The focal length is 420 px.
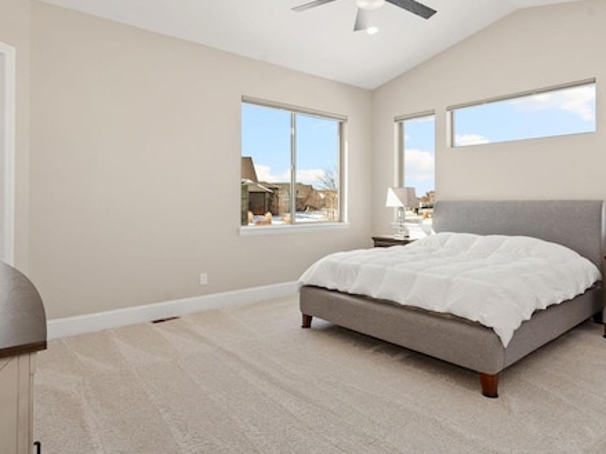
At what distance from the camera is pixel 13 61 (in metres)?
3.33

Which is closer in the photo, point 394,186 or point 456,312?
point 456,312

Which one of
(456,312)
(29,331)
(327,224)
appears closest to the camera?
(29,331)

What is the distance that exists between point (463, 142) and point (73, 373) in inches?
171

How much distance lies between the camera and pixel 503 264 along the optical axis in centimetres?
314

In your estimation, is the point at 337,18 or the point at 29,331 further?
the point at 337,18

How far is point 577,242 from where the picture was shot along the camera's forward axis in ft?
12.1

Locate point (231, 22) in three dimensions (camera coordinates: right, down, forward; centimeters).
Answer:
(-67, -195, 405)

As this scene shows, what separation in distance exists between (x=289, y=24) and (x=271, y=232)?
2239 mm

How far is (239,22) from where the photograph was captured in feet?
13.3

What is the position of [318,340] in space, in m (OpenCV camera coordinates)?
(0.14, 0.92, 3.46)

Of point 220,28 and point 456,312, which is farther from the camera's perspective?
point 220,28

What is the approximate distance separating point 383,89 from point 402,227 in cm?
196

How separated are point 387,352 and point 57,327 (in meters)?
2.67

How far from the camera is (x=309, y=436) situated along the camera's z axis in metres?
2.09

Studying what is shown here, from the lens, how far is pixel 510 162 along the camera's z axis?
172 inches

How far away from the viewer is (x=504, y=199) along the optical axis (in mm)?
4390

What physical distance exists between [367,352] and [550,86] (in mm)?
3209

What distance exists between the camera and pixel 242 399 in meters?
2.50

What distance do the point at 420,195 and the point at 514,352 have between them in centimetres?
314

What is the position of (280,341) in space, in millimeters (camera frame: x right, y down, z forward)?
(-164, 923, 3461)

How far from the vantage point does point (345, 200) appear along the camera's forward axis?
5.75 metres

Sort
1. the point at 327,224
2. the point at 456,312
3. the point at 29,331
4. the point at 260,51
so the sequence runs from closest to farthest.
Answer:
the point at 29,331 → the point at 456,312 → the point at 260,51 → the point at 327,224
